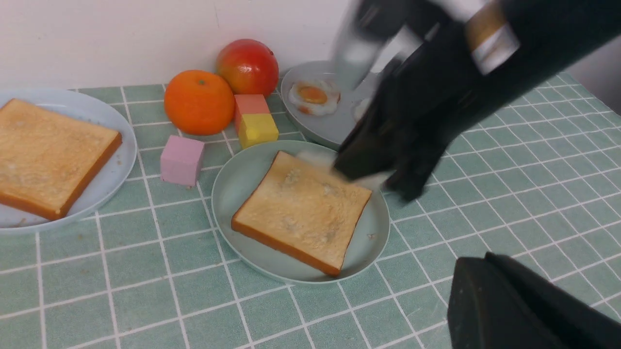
Question: Before I do anything, I need to know how wide the red fruit is.
Answer: 7.6 cm.

Question: Give me the depth of the red fruit.
Answer: 51.5 cm.

Question: Please tell me the depth of the pink-and-yellow block as seen from the camera.
Answer: 49.2 cm.

